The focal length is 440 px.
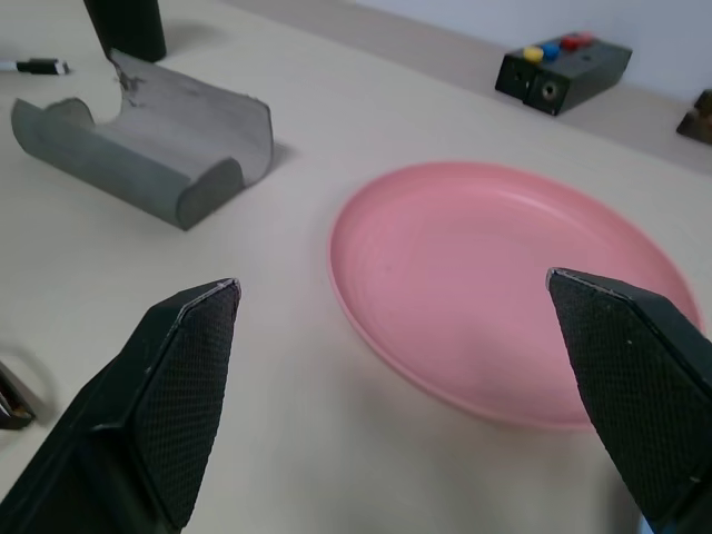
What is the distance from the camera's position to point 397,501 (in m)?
0.164

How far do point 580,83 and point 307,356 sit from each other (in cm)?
42.2

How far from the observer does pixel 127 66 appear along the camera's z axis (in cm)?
33.5

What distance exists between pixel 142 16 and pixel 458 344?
0.430 m

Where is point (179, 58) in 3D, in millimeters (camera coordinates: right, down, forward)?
(-194, -233, 491)

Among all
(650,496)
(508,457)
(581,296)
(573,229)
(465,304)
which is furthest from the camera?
(573,229)

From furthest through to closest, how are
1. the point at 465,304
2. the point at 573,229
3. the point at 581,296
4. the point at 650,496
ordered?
the point at 573,229 > the point at 465,304 > the point at 581,296 > the point at 650,496

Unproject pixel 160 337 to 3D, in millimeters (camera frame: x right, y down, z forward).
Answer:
(-30, 11, 68)

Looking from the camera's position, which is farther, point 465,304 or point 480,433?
point 465,304

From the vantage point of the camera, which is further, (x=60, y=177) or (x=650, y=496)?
(x=60, y=177)

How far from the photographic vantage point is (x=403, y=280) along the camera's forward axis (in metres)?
0.247

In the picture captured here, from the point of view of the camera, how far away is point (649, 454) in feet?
0.225

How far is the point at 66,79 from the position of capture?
1.404ft

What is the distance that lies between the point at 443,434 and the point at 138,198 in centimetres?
22.3

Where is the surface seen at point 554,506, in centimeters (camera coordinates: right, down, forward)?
(7.7, 9.2, 16.5)

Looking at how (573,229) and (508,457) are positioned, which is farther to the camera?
(573,229)

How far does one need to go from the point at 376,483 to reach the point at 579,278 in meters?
0.119

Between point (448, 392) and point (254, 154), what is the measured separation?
0.227 metres

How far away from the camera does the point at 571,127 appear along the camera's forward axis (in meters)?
0.451

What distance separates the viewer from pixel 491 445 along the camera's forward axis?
0.597 feet

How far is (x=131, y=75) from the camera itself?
0.339m

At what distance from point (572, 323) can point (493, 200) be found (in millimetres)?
233

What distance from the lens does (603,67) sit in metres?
0.473
